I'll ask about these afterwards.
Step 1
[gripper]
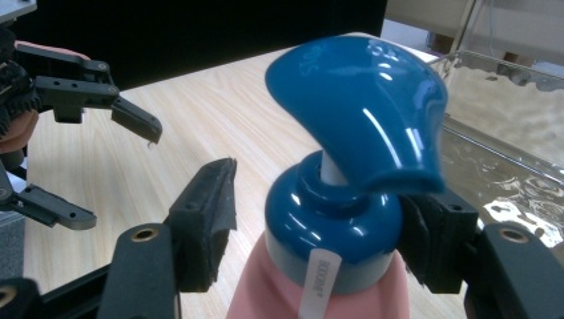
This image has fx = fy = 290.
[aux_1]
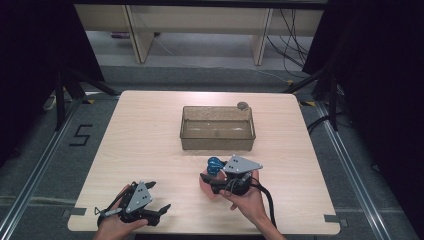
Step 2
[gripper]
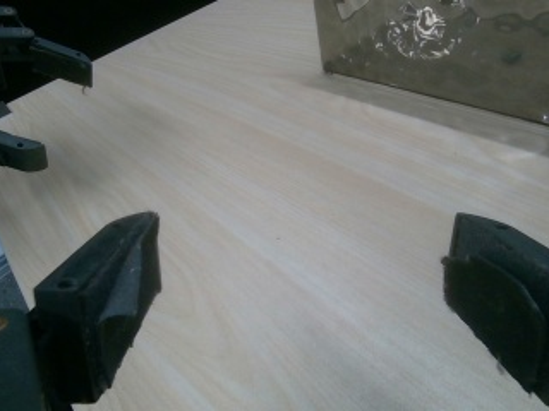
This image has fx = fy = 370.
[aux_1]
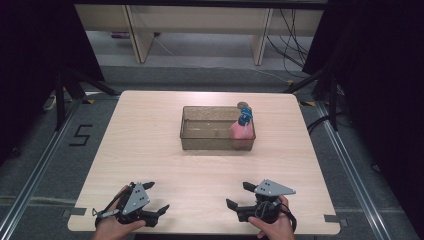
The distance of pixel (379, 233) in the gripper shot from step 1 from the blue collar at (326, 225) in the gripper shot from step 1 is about 1.3 centimeters.
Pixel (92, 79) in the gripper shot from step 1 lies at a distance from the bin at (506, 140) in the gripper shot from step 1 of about 39.3 centimeters.
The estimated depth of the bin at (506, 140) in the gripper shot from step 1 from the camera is 30.3 centimeters.
